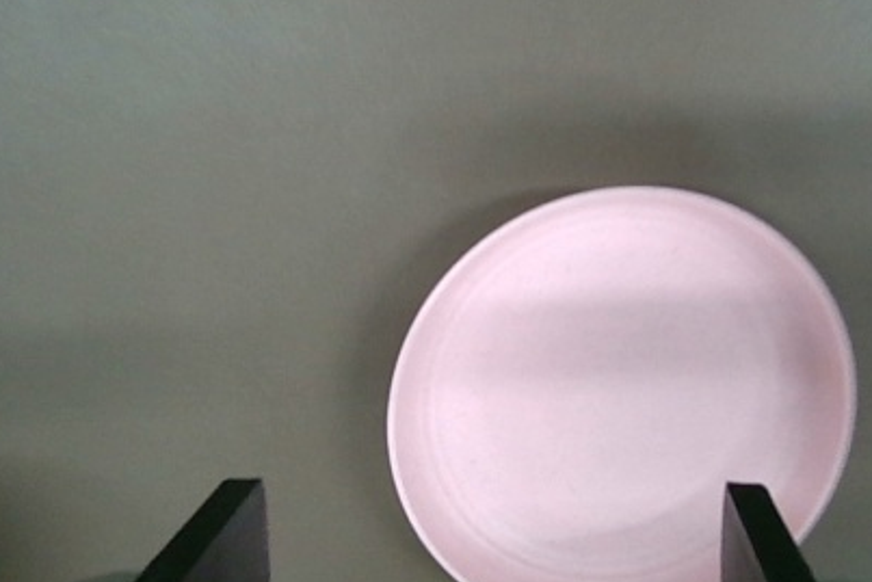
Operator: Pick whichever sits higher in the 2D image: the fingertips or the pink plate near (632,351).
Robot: the pink plate near (632,351)
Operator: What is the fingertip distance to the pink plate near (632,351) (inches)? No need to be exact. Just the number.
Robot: 8
